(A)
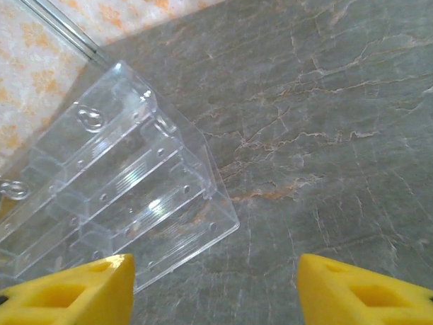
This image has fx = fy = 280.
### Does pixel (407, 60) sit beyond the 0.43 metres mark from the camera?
No

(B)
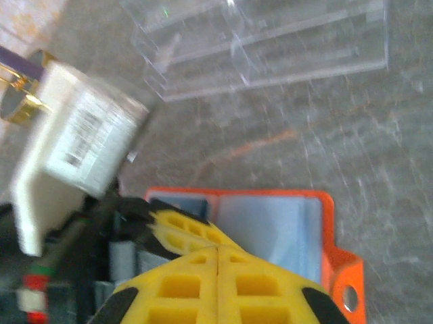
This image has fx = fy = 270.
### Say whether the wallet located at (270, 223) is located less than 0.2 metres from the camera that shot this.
Yes

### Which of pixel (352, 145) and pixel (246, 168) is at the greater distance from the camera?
pixel (246, 168)

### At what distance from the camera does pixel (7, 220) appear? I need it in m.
0.124

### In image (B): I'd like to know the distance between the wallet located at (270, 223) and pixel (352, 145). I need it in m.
0.069

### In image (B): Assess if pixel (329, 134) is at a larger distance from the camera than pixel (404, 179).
Yes

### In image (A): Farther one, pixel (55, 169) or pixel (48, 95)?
pixel (48, 95)

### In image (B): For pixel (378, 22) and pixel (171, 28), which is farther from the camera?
pixel (171, 28)

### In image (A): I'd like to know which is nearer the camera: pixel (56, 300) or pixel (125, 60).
pixel (56, 300)

